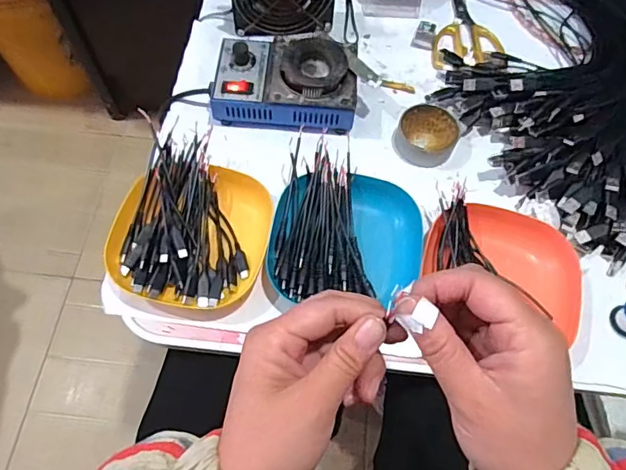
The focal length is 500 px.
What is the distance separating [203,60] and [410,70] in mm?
242

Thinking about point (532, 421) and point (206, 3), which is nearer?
point (532, 421)

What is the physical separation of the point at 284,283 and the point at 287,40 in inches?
10.77

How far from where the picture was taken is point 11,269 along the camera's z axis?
3.280 ft

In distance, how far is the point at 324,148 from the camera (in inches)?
19.07

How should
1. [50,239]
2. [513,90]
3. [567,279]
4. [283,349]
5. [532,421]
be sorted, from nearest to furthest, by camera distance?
[532,421] < [283,349] < [567,279] < [513,90] < [50,239]

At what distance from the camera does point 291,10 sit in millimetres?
574

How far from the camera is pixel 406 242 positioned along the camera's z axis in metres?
0.47

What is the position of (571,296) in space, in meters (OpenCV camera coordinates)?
(0.228, 0.054, 0.444)

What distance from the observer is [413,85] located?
22.90 inches

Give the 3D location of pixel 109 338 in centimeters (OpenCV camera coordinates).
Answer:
(-37.8, 19.0, 94.5)

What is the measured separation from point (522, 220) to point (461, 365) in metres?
0.27

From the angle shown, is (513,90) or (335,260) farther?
(513,90)

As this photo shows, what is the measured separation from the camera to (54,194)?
1.05 m

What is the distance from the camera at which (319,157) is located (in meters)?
0.48

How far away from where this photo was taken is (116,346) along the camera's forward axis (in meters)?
0.94

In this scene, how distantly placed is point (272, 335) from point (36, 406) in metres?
0.81

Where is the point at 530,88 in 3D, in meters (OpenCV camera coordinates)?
(0.225, -0.151, 0.511)

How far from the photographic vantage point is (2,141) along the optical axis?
1.11m

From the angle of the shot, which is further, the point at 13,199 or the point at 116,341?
the point at 13,199

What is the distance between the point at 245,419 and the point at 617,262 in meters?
0.40

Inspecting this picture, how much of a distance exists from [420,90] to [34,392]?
82.3 centimetres

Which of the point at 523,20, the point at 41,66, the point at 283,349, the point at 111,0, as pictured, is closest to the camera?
the point at 283,349
